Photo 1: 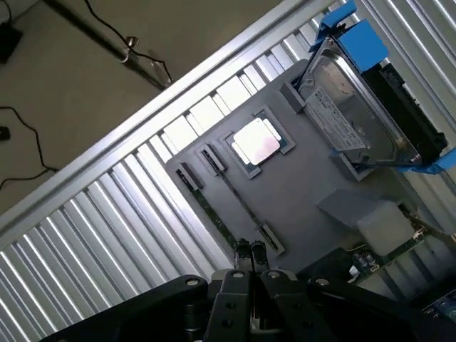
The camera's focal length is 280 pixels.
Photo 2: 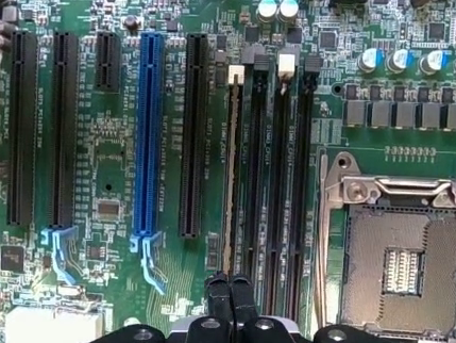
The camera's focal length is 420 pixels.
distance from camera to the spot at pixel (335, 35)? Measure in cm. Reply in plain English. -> About 18.8 cm from the camera.
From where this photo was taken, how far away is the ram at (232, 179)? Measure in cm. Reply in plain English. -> About 18.9 cm from the camera.
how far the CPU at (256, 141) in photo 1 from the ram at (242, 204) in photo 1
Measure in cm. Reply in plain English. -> My estimate is 7.4 cm.
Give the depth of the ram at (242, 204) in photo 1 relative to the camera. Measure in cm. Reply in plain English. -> 32.4 cm, roughly.
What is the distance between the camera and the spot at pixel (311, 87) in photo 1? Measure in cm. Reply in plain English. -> Depth: 24.4 cm.
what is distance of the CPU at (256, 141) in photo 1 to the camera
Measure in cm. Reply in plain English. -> The camera is 31.0 cm from the CPU at (256, 141) in photo 1.
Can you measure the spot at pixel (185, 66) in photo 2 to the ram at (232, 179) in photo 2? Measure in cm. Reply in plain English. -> Looks like 5.4 cm.
